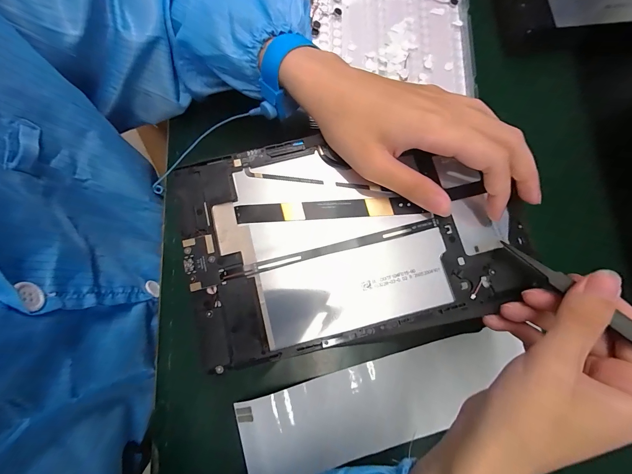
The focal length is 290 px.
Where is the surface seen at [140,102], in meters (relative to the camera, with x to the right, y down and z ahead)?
(-0.186, -0.143, 0.305)

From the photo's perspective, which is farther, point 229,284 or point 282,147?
point 282,147

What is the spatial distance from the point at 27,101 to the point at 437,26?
398 millimetres

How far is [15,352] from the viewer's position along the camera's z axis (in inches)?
6.63

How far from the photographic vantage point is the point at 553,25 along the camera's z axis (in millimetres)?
345

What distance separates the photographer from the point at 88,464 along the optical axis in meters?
0.205

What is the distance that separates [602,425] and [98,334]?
341mm

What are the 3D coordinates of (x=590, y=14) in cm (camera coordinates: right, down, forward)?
(33.5, -27.2, 35.0)

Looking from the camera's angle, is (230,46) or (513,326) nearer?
(513,326)

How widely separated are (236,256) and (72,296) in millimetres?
130

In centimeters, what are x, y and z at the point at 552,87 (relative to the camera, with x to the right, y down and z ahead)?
(32.6, -20.7, 39.6)

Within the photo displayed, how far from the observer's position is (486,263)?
20.5cm

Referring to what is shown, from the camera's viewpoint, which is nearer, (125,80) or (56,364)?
(56,364)

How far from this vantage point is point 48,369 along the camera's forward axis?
19.5 cm

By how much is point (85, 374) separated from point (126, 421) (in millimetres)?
64

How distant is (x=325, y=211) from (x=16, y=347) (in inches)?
8.13

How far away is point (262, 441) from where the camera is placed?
0.886 ft

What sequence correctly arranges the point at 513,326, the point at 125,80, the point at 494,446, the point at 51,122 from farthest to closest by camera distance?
the point at 125,80 > the point at 51,122 > the point at 513,326 > the point at 494,446

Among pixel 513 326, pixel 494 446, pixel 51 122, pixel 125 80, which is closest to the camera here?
pixel 494 446

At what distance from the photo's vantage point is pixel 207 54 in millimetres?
237

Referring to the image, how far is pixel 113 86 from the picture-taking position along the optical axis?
27.2cm

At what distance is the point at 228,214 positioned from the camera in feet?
0.690

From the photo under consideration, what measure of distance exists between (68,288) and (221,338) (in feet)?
0.415
